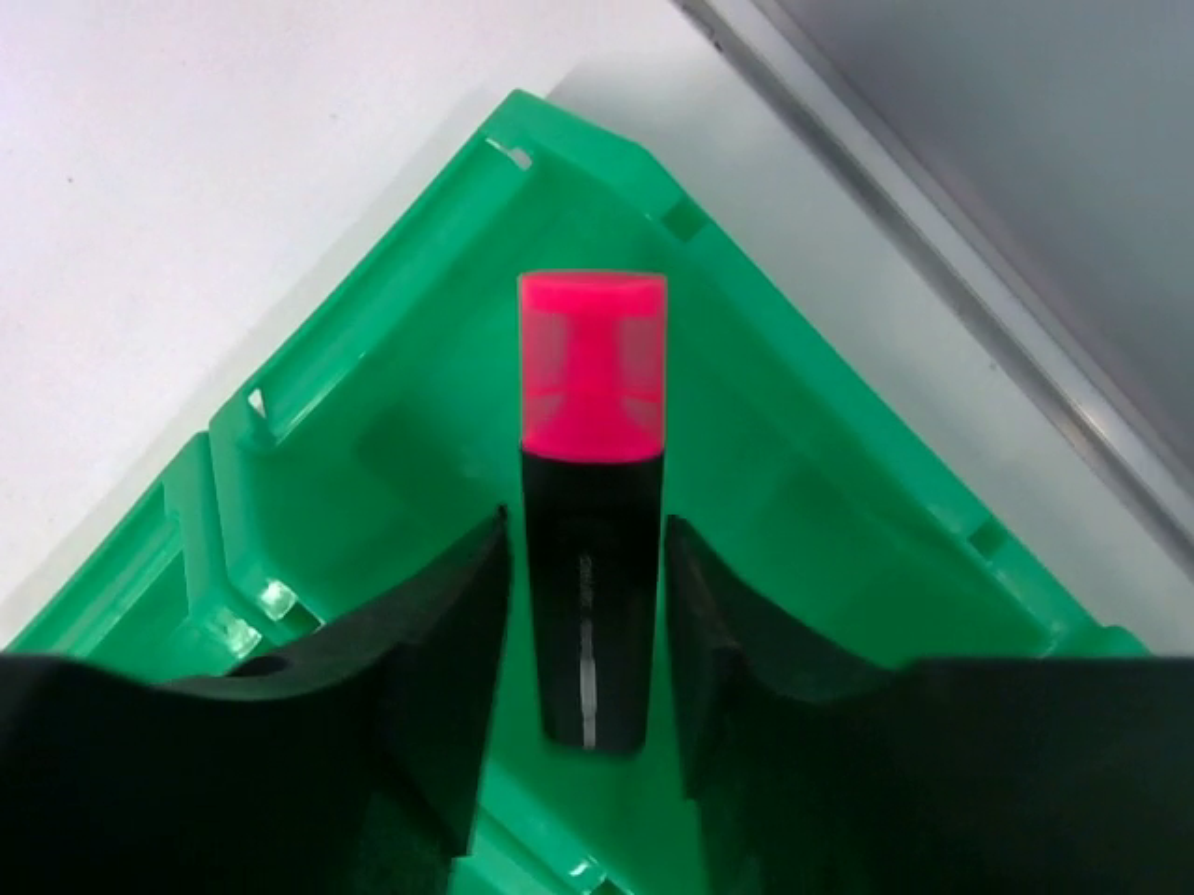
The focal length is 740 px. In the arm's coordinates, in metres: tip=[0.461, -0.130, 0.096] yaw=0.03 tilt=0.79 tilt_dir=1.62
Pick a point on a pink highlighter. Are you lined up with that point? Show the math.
Pink highlighter: at (594, 541)
Where the gripper would land if lowered straight down: (584, 536)
Gap right in the picture ≈ 0.002 m
Gap up in the picture ≈ 0.001 m
Picture right, in the arm's axes = (cos(yaw), sin(yaw)) = (cos(0.03), sin(0.03)) = (1.000, 0.030)
Picture up, in the arm's axes = (-sin(yaw), cos(yaw)) = (-0.030, 1.000)
Move = gap right * picture right + gap up * picture up = 0.002 * (1.000, 0.030) + 0.001 * (-0.030, 1.000) = (0.002, 0.001) m
New position = tip + move = (0.461, -0.130) + (0.002, 0.001) = (0.463, -0.129) m
Length of the move = sqrt(0.002^2 + 0.001^2) = 0.002 m
Lined up (within 0.02 m)? 0.002 < 0.02, so yes
